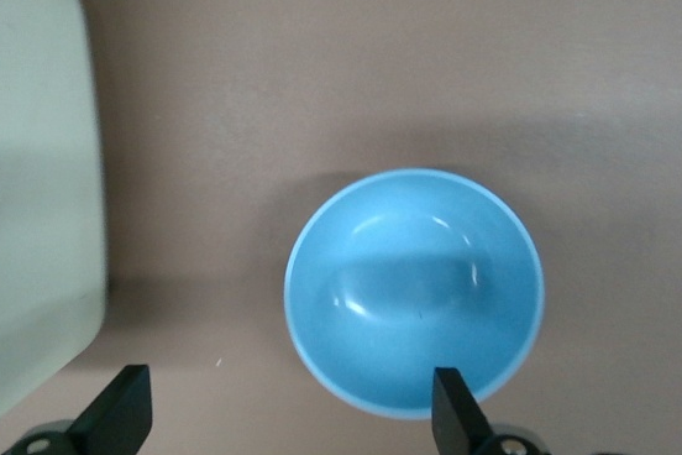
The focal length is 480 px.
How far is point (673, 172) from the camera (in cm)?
28.6
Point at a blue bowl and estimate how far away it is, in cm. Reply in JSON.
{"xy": [414, 276], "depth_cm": 29.3}
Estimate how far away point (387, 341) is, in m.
0.293
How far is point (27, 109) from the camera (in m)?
0.209
